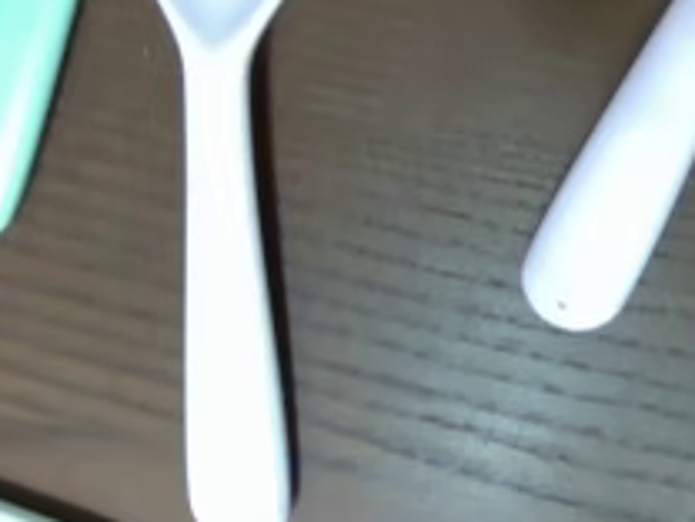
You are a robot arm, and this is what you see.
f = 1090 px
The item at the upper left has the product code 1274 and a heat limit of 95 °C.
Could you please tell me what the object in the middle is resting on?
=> A dark wood-grain surface
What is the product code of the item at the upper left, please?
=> 1274
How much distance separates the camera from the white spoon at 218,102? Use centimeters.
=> 22.0 centimetres.
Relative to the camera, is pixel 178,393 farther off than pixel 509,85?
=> Yes.
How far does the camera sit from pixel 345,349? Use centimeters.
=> 23.4 centimetres.
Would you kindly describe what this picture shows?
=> Two white utensil handles and part of a mint-green object lie on a dark wood-grain surface, with the edge of another pale object in the bottom left corner.
